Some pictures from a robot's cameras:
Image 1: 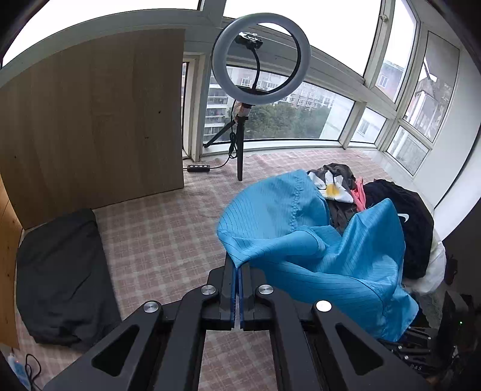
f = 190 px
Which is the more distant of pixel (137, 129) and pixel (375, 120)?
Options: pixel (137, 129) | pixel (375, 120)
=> pixel (375, 120)
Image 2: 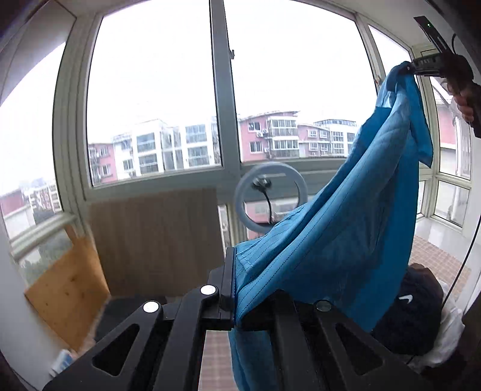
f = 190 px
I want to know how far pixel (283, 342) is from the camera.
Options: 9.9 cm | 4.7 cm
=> 4.7 cm
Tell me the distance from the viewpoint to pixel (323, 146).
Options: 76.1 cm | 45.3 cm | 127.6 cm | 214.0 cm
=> 76.1 cm
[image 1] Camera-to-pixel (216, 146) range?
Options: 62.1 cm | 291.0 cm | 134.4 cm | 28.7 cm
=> 62.1 cm
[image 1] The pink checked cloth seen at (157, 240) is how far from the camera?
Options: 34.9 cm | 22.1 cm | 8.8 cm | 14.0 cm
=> 34.9 cm
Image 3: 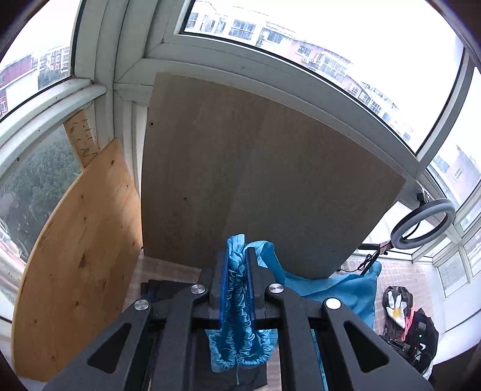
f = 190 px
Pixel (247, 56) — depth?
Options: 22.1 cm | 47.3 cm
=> 22.1 cm
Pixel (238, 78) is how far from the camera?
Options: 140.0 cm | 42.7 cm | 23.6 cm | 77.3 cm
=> 23.6 cm
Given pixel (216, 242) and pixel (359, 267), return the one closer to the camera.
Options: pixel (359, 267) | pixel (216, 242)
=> pixel (216, 242)
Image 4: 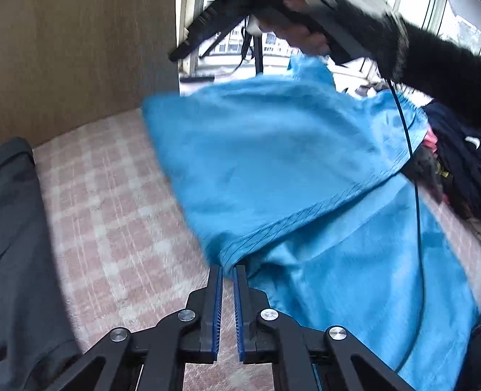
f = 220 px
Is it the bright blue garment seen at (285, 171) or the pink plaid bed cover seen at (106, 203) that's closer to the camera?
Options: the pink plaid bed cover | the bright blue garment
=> the pink plaid bed cover
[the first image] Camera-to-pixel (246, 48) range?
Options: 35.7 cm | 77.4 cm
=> 35.7 cm
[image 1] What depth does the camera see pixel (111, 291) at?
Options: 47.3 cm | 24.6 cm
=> 24.6 cm
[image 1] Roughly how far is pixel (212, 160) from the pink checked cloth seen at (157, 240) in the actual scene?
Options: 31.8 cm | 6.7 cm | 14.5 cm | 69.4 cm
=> 31.8 cm
